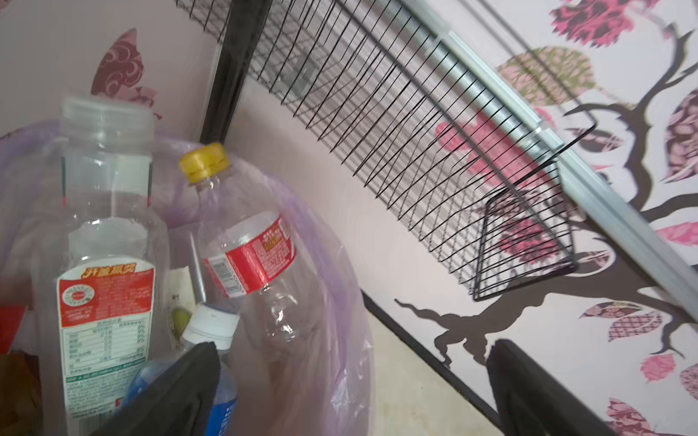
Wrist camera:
Could you estimate how far the surface at (520,11) is from the camera?
It's about 26.6 cm away.
Could you estimate how far the surface at (548,191) is from the camera?
It's about 36.5 cm away.
Could you estimate how far the surface at (612,145) is from the camera?
It's about 30.4 cm away.
Could you estimate how far the surface at (241,226) is from the camera?
It's about 19.6 cm away.
Could you estimate how far the surface at (610,368) is from the camera?
It's about 49.8 cm away.
Could you estimate how far the surface at (501,34) is from the camera?
It's about 28.3 cm away.
Give me the depth of the surface at (78,274).
Its depth is about 15.9 cm.
Straight-line distance, the surface at (501,34) to the surface at (612,145)?
It comes to 16.7 cm.
